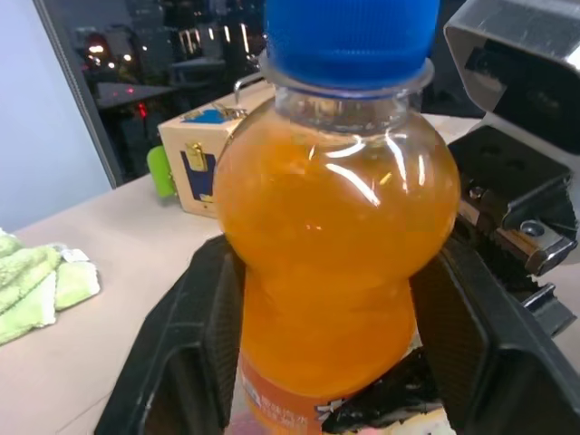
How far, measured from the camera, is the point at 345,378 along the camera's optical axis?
0.10m

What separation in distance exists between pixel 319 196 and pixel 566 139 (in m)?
0.09

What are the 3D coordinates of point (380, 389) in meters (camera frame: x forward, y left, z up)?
(0.100, -0.025, -0.048)

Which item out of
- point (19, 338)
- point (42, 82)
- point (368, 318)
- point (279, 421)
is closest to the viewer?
point (368, 318)

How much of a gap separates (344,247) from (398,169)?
0.02m

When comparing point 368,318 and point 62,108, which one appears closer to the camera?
point 368,318

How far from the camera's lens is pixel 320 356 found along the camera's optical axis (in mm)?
92

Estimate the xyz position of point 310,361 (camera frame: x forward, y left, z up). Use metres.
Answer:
(0.093, -0.005, -0.037)

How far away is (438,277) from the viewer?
76 millimetres

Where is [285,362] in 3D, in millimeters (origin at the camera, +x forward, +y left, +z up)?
(96, 1, -38)

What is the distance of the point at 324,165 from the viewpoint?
0.217 feet

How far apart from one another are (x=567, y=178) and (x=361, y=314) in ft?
0.26

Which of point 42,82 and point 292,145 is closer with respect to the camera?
point 292,145

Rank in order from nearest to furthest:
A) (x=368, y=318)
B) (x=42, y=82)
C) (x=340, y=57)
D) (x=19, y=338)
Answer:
(x=340, y=57) → (x=368, y=318) → (x=19, y=338) → (x=42, y=82)

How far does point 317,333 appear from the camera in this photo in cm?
8.8

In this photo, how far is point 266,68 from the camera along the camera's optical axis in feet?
0.22

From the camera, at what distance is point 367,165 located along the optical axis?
67 millimetres

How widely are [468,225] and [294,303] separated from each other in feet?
0.23

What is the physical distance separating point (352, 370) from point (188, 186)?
0.41 m

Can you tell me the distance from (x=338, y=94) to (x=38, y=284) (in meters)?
0.40

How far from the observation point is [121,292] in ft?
1.22

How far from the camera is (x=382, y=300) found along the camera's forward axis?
84 millimetres

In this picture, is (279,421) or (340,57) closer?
(340,57)
